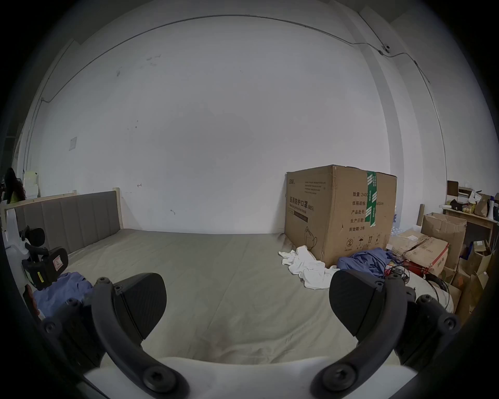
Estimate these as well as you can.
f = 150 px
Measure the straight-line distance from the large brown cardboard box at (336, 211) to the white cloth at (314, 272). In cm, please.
27.8 cm
